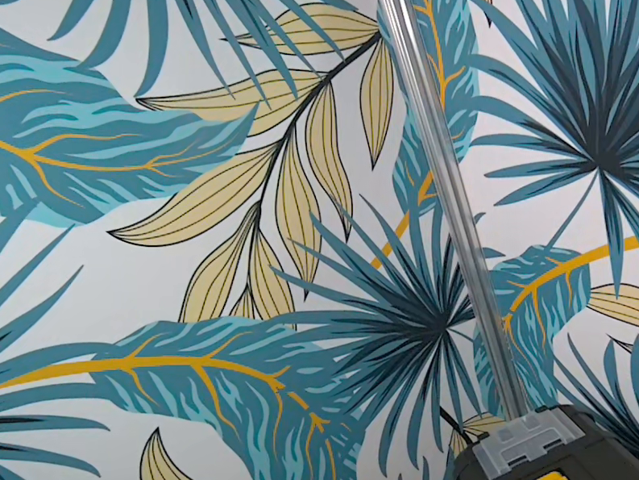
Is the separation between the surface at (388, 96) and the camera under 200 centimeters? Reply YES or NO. YES.
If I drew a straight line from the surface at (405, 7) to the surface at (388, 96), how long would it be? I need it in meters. 0.122 meters.
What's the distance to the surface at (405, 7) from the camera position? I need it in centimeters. 85.9 centimeters.
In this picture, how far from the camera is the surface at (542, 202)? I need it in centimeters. 72.1 centimeters.
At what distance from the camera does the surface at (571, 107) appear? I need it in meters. 0.631 meters.
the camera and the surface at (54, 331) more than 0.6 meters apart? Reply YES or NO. YES.
